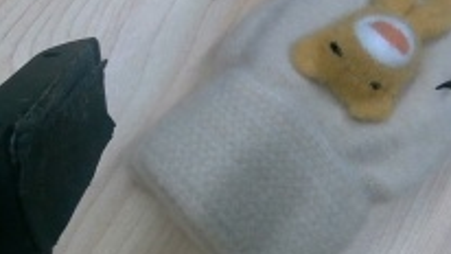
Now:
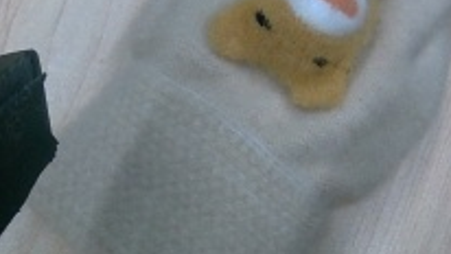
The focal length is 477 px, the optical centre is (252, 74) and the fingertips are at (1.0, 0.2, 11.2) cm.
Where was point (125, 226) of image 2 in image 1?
[219, 187]
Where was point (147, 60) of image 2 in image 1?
[242, 68]
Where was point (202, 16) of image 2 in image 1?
[287, 40]
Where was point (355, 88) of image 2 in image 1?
[399, 110]
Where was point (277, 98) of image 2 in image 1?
[338, 110]
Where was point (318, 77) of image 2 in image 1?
[372, 97]
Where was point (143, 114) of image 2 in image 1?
[238, 107]
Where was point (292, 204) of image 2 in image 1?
[343, 191]
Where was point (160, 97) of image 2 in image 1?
[253, 96]
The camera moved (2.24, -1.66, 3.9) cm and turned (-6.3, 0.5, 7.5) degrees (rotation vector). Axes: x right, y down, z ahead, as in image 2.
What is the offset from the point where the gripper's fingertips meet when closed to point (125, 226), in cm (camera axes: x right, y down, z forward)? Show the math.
Match in image 1: (219, 187)
Lens distortion: small
Without the rotation = (219, 187) rotated by (6.3, -0.5, -7.5) degrees = (227, 137)
Disparity in x = 227 - 125 = 102 px
Pixels from centre = 227 - 252 = -25 px
Depth = (focal length · move right - pixels from centre · move ahead) / disparity = (477 · 2.24 - (-25) · 3.9) / 102 = (1068.48 - (-97.5)) / 102 = 1165.98 / 102 = 11.4 cm
Right of the camera = (x - centre x) · depth / focal length = (125 - 252) · 11.4 / 477 = -3.0 cm
Down from the camera = (y - centre y) · depth / focal length = (226 - 74) · 11.4 / 477 = 3.6 cm
From the fingertips = (right, down, depth) - fingertips = (-3.0, 3.6, 11.4) - (1.0, 0.2, 11.2) = (-4.0, 3.4, 0.2) cm
Would the fingertips close on that exact spot? no
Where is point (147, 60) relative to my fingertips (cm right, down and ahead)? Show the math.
Match in image 1: (242, 68)
Lens distortion: small
Without the rotation = (242, 68) rotated by (6.3, -0.5, -7.5) degrees = (234, 17)
Disparity in x = 234 - 147 = 87 px
Pixels from centre = 234 - 252 = -18 px
Depth = (focal length · move right - pixels from centre · move ahead) / disparity = (477 · 2.24 - (-18) · 3.9) / 87 = (1068.48 - (-70.2)) / 87 = 1138.68 / 87 = 13.1 cm
Right of the camera = (x - centre x) · depth / focal length = (147 - 252) · 13.1 / 477 = -2.9 cm
Down from the camera = (y - centre y) · depth / focal length = (60 - 74) · 13.1 / 477 = -0.4 cm
From the fingertips = (right, down, depth) - fingertips = (-2.9, -0.4, 13.1) - (1.0, 0.2, 11.2) = (-3.9, -0.6, 1.9) cm
Would the fingertips close on that exact spot? no
